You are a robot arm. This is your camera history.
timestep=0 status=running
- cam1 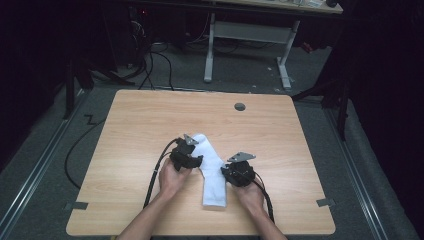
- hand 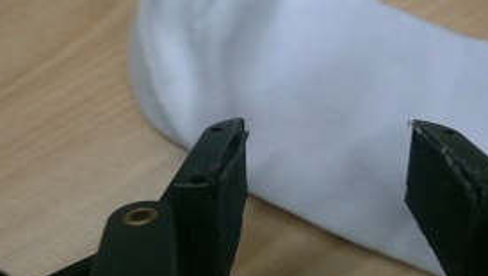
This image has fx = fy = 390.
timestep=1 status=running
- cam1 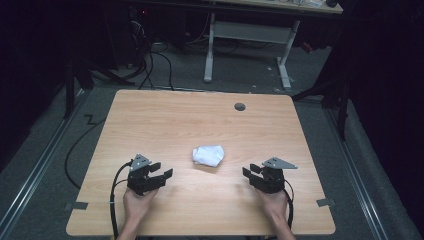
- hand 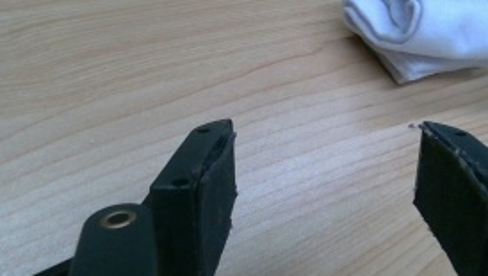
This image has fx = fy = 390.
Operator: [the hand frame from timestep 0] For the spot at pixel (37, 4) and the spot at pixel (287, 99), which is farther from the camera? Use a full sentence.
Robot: Of the pair the spot at pixel (37, 4) and the spot at pixel (287, 99), the one farther out is the spot at pixel (37, 4).
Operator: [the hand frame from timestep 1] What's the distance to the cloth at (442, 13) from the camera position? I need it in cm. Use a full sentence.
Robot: The distance between the lens and the cloth at (442, 13) is 16.5 cm.
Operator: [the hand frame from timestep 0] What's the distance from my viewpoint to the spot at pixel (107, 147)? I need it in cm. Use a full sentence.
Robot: The camera is separated from the spot at pixel (107, 147) by 13.0 cm.
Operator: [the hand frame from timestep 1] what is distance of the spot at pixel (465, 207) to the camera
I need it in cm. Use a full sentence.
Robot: The photo places the spot at pixel (465, 207) at a depth of 7.2 cm.
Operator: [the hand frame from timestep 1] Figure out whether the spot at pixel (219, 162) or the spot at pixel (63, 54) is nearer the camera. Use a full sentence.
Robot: Between the spot at pixel (63, 54) and the spot at pixel (219, 162), the lens is nearest to the spot at pixel (219, 162).
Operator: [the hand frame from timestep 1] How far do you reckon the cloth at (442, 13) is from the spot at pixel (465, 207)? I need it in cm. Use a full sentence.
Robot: As the crow flies, the cloth at (442, 13) to the spot at pixel (465, 207) is 12.6 cm.
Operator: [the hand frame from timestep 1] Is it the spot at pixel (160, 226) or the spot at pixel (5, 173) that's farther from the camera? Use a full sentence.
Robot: Depth comparison of the spot at pixel (160, 226) and the spot at pixel (5, 173): the farther is the spot at pixel (5, 173).
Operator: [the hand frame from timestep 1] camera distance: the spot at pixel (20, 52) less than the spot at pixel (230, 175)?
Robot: No.
